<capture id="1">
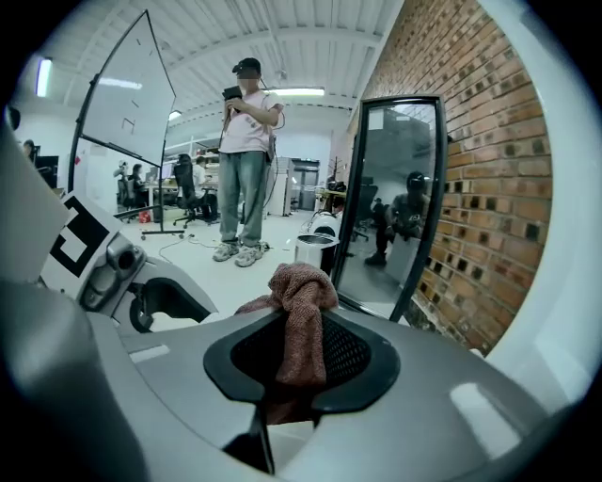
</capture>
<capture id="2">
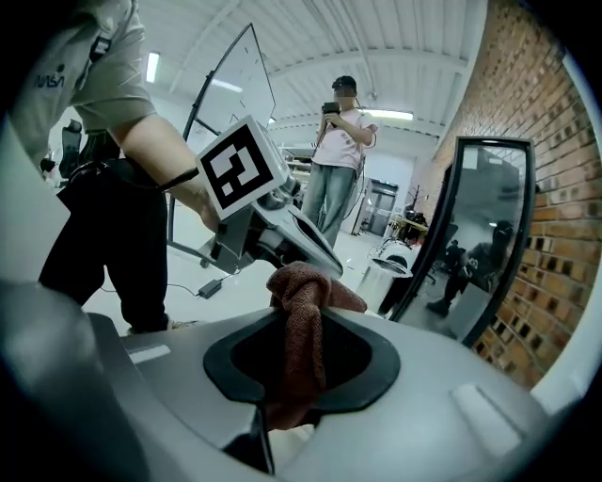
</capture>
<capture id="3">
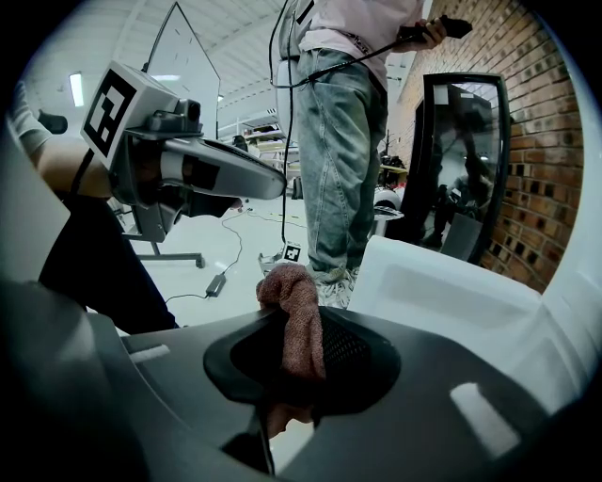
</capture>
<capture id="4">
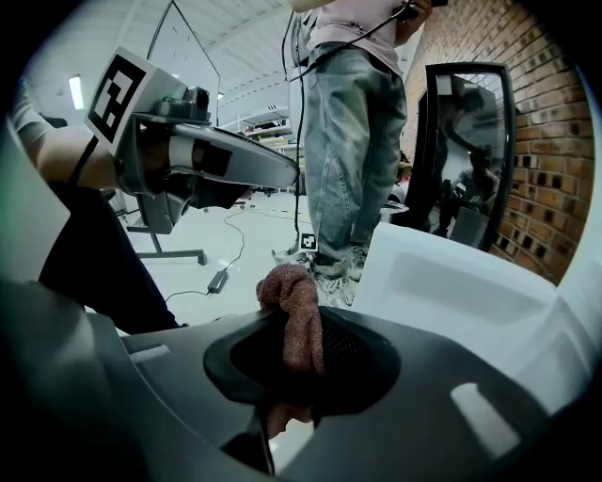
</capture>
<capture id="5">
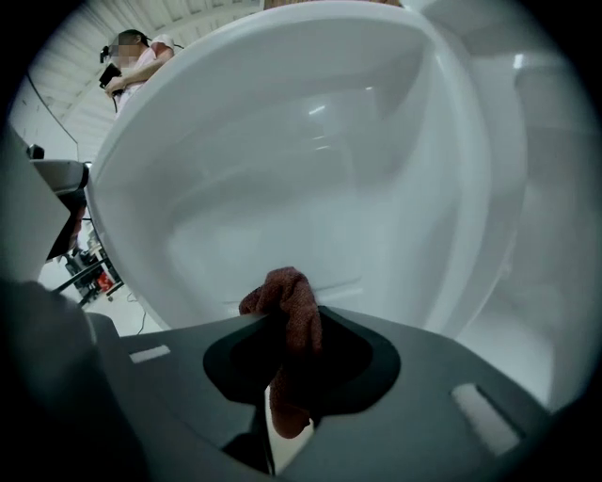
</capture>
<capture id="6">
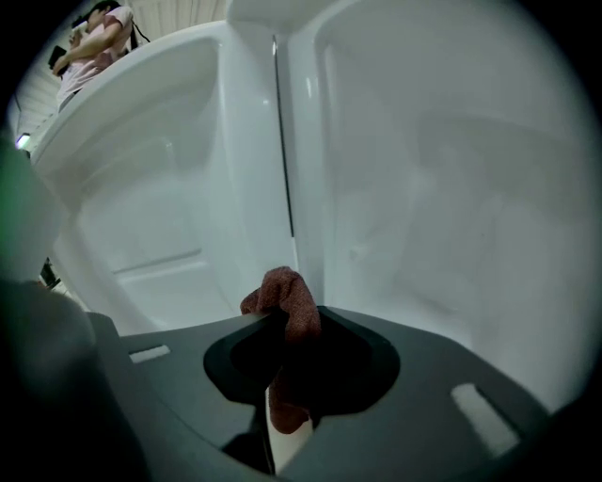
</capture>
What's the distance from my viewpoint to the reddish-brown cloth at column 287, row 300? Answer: Around 0.096 metres.
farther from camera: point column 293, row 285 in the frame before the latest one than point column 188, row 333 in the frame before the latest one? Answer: Yes.
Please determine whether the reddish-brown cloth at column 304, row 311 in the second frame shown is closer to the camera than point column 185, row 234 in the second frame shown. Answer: Yes.
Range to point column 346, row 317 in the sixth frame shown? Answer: Around 0.080 metres.
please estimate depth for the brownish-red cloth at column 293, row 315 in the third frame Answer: Around 0.091 metres.
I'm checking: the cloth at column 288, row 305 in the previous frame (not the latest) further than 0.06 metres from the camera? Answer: Yes.
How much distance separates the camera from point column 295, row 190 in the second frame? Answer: Around 0.157 metres.
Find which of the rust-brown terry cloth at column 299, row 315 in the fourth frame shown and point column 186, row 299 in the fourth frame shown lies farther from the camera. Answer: Point column 186, row 299 in the fourth frame shown.
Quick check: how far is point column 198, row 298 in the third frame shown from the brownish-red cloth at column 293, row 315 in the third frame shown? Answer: Around 0.633 metres.
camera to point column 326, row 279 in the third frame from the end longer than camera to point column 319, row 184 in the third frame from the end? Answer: Yes.
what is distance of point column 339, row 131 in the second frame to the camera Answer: Around 0.896 metres.
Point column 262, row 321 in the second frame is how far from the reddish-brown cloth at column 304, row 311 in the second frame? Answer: Around 0.027 metres.
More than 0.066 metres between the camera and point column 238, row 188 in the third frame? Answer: Yes.
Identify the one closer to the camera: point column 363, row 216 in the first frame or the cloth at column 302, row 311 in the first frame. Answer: The cloth at column 302, row 311 in the first frame.
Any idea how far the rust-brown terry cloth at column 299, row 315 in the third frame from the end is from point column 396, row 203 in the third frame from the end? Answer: Around 0.955 metres.
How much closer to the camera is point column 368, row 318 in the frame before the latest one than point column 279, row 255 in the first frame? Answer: 1.231 metres.
